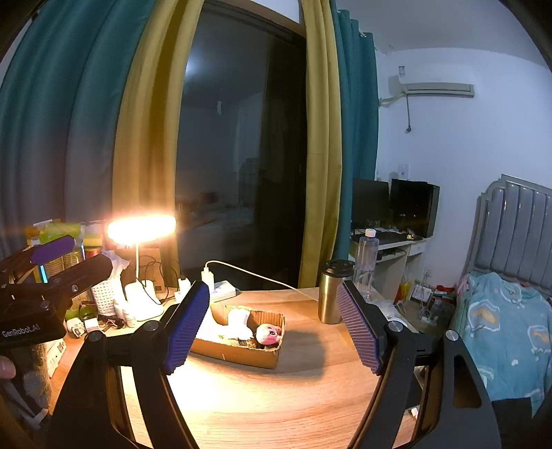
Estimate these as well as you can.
Looking at the spot at pixel 374,118 and the spot at pixel 278,328, the one further back is the spot at pixel 374,118.
The camera is separated from the spot at pixel 399,336 by 64 mm.
Ranking the spot at pixel 190,107 and the spot at pixel 172,294 by depth, the farther comes out as the spot at pixel 190,107.
Along the camera's viewing axis, the spot at pixel 387,142 is 1843 mm out.
The depth at the spot at pixel 371,242 is 570 mm.
